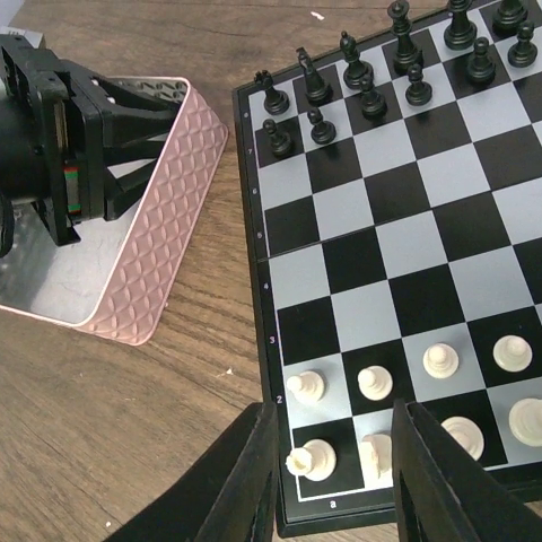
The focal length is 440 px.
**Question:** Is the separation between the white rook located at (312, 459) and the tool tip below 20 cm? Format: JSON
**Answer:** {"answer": true}

